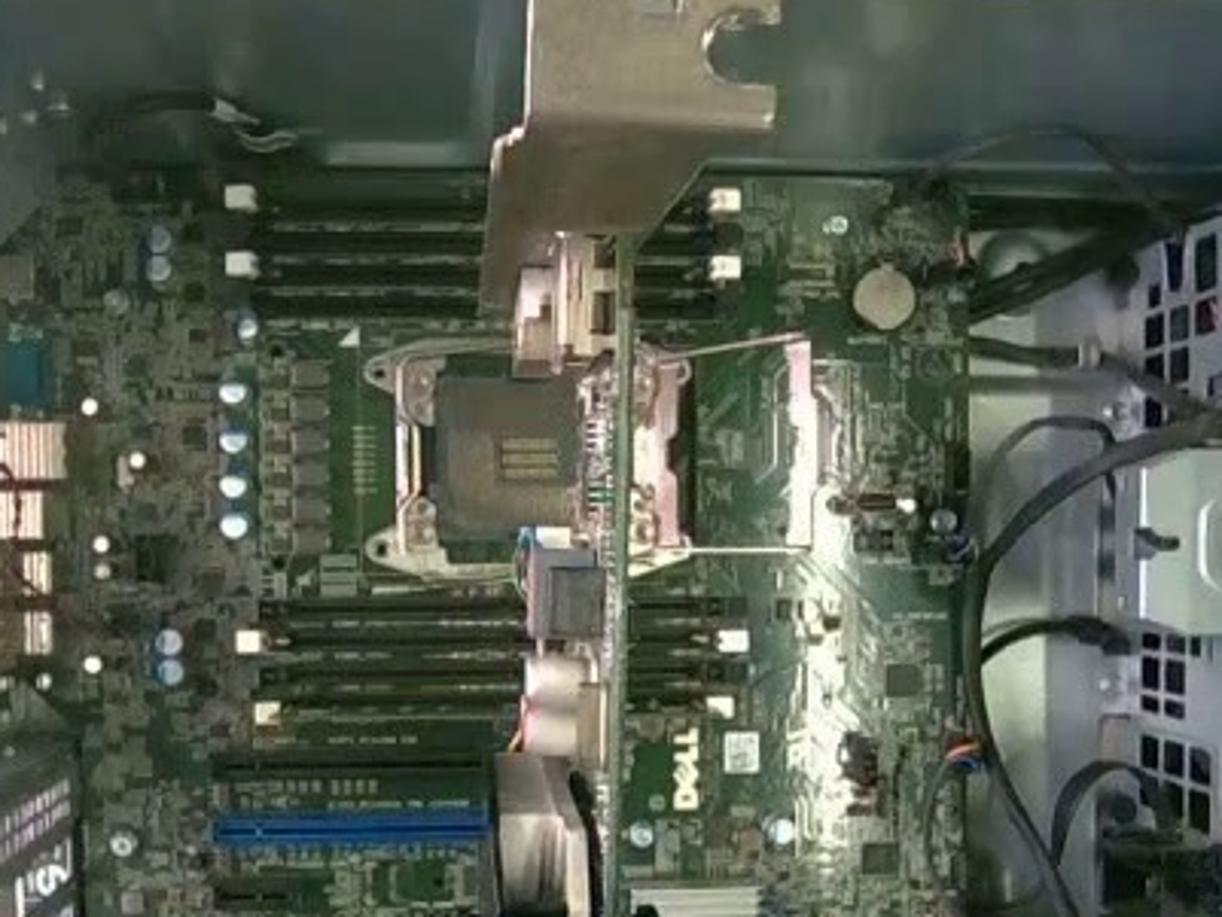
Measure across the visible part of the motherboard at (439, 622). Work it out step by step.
Physical size ≈ 29.7 cm
Endpoints: (2, 616), (949, 631)
Apparent size = √((949 - 2)² + (631 - 616)²) = 947 px
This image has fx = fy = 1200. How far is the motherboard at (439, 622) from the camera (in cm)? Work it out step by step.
Distance from the camera = focal length · physical size / apparent size = 1200 · 29.7 / 947 = 37.6 cm
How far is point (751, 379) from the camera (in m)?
0.381
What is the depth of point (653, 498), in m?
0.375
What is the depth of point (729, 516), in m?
0.382
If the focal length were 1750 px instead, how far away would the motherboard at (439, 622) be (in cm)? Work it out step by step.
Distance from the camera = focal length · physical size / apparent size = 1750 · 29.7 / 947 = 54.9 cm
